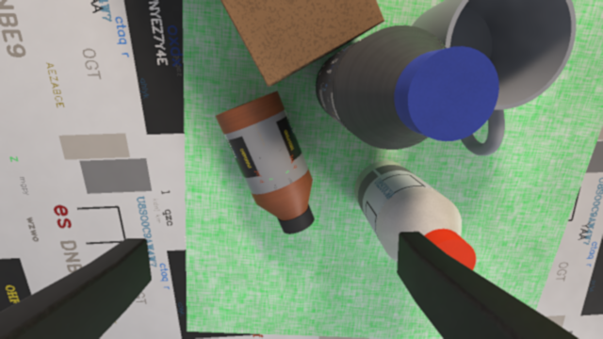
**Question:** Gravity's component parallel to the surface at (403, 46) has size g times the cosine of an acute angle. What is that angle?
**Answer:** ~26°

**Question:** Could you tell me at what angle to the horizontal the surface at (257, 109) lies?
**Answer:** ~20°

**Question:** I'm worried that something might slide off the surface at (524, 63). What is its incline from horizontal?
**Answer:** ~89°

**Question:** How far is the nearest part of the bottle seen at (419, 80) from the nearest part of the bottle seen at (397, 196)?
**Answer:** ~1.7 inches

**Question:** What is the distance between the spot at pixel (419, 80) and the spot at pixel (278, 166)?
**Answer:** ~5.6 inches

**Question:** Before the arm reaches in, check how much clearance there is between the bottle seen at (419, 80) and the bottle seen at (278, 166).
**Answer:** ~1.1 inches

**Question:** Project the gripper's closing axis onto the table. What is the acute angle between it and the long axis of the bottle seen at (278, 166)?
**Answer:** ~70°

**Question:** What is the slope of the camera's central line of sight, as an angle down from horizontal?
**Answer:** ~74°

